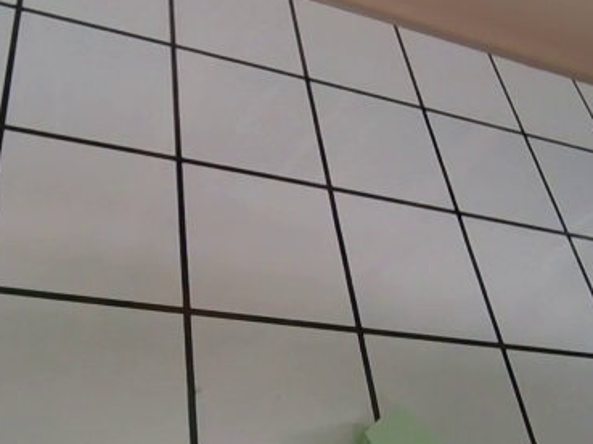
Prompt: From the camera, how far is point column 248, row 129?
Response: About 16.1 in from the camera.

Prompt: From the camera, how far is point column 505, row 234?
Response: About 18.3 in from the camera.

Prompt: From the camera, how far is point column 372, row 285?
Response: About 14.9 in from the camera.

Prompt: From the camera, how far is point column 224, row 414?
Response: About 11.3 in from the camera.

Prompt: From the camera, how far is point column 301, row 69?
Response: About 18.6 in from the camera.

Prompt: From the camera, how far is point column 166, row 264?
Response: About 12.6 in from the camera.

